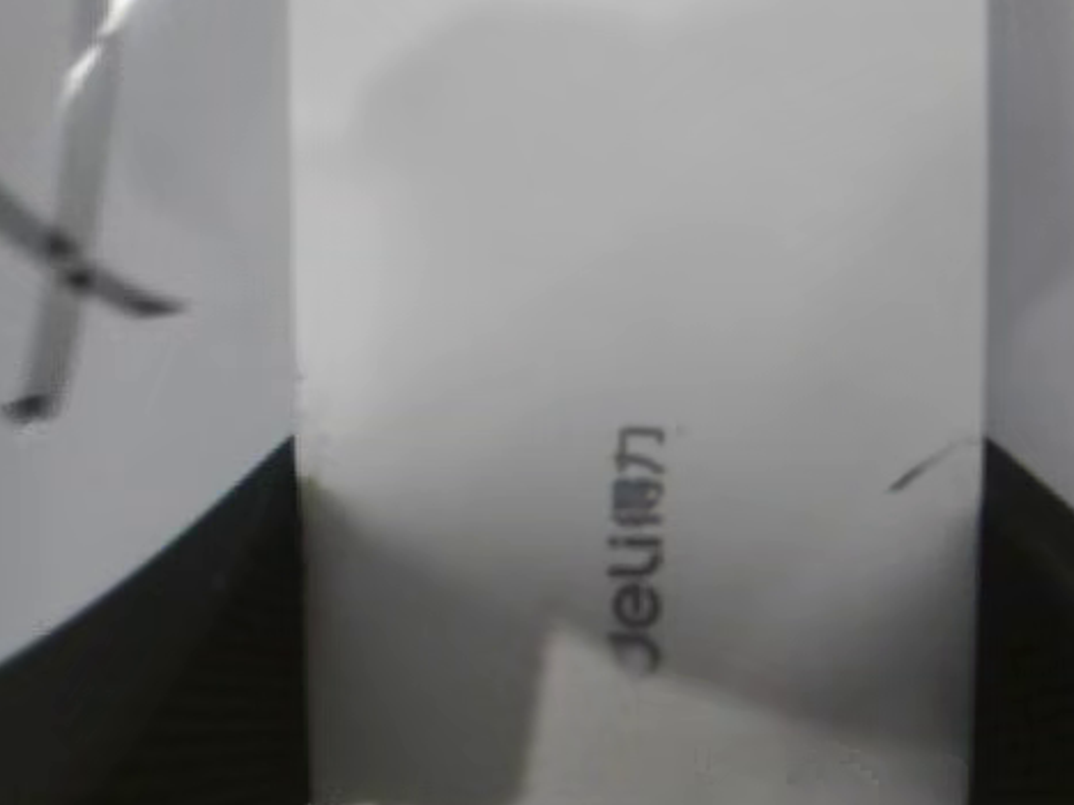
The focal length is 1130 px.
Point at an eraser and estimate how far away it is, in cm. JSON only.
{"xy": [640, 215], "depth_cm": 10.2}
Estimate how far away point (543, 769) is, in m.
0.11
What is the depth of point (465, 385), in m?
0.10
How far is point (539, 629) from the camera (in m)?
0.11
